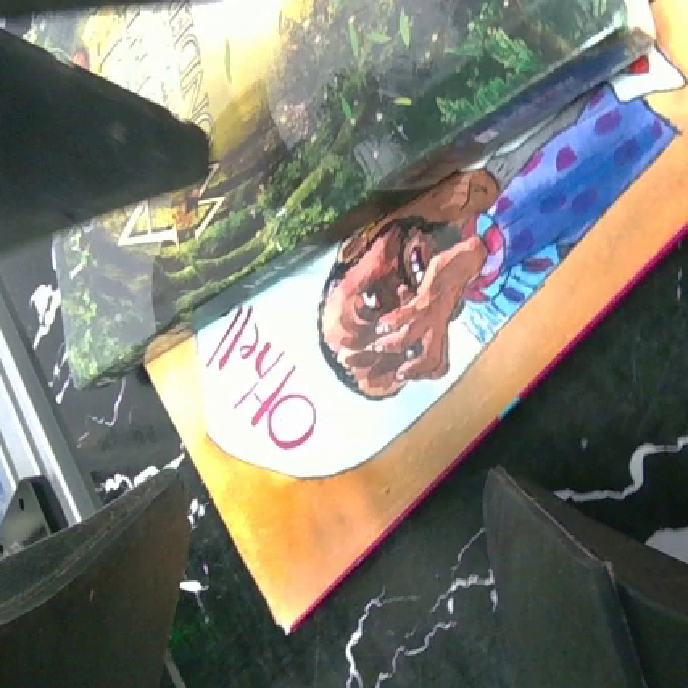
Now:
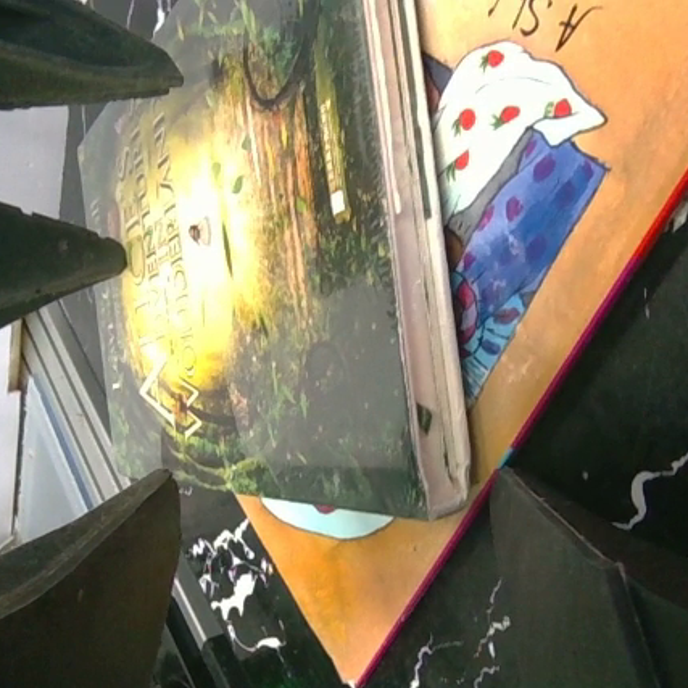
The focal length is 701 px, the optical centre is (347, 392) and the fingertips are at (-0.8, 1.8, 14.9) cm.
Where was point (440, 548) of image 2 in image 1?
[414, 496]
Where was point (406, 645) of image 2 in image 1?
[353, 596]
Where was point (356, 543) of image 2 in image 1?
[317, 483]
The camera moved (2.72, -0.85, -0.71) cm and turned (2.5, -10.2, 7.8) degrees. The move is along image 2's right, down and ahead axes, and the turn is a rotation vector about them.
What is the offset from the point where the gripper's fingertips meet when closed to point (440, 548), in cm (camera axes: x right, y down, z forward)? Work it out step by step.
Same point in image 1: (414, 496)
Lens distortion: small
Corrected for the turn = (414, 496) rotated by (-2.5, 10.2, -7.8) degrees = (561, 513)
Disparity in x = 561 - 440 = 121 px
Pixels from centre = 561 - 347 = 214 px
Depth = (focal length * move right - pixels from centre * move ahead) / disparity = (701 * 2.72 - 214 * (-0.71)) / 121 = (1906.72 - (-151.94)) / 121 = 2058.66 / 121 = 17.0 cm
Right of the camera = (x - centre x) * depth / focal length = (440 - 347) * 17.0 / 701 = 2.3 cm
Down from the camera = (y - centre y) * depth / focal length = (548 - 392) * 17.0 / 701 = 3.8 cm
Offset = (right, down, depth) - fingertips = (2.3, 3.8, 17.0) - (-0.8, 1.8, 14.9) = (3.1, 2.0, 2.1) cm
Would the fingertips close on that exact spot? no
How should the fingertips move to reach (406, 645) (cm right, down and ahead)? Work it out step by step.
Same point in image 1: (353, 596)
Lens distortion: small
Corrected for the turn = (353, 596) rotated by (-2.5, 10.2, -7.8) degrees = (511, 623)
Disparity in x = 511 - 406 = 105 px
Pixels from centre = 511 - 347 = 164 px
Depth = (focal length * move right - pixels from centre * move ahead) / disparity = (701 * 2.72 - 164 * (-0.71)) / 105 = (1906.72 - (-116.44)) / 105 = 2023.16 / 105 = 19.3 cm
Right of the camera = (x - centre x) * depth / focal length = (406 - 347) * 19.3 / 701 = 1.6 cm
Down from the camera = (y - centre y) * depth / focal length = (645 - 392) * 19.3 / 701 = 7.0 cm
Offset = (right, down, depth) - fingertips = (1.6, 7.0, 19.3) - (-0.8, 1.8, 14.9) = (2.4, 5.2, 4.4) cm
Would the fingertips close on that exact spot? no
